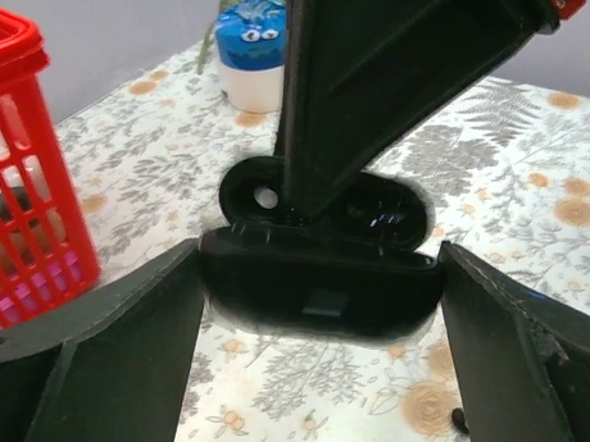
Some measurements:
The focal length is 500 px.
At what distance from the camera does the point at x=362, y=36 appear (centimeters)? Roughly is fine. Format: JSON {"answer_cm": 13}
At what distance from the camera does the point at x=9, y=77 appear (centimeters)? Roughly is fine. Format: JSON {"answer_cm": 32}
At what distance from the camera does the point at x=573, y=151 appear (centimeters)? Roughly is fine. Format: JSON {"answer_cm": 55}
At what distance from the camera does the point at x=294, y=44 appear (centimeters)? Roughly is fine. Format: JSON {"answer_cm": 13}
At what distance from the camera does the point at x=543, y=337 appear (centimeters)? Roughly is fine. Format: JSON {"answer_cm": 8}
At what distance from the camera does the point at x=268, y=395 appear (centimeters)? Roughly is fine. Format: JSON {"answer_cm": 39}
